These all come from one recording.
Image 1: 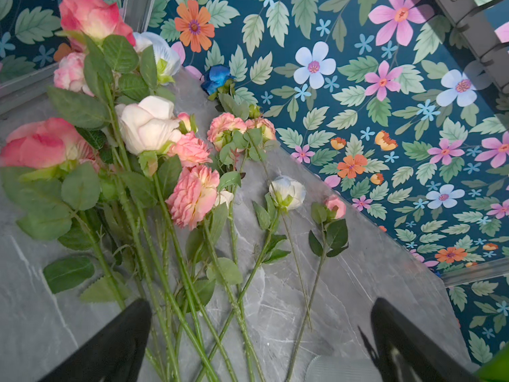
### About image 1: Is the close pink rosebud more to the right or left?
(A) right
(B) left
B

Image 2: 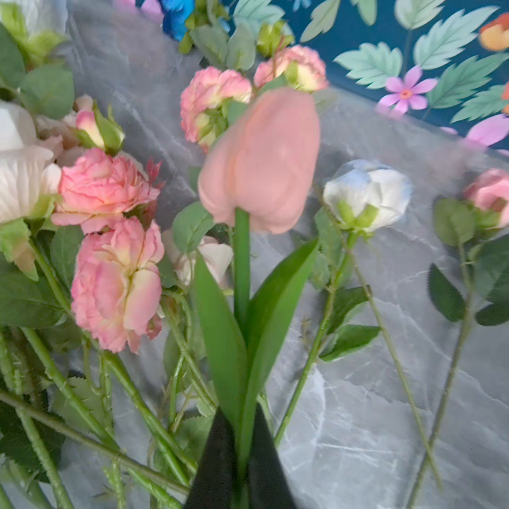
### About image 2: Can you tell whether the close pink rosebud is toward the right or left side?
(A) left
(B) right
A

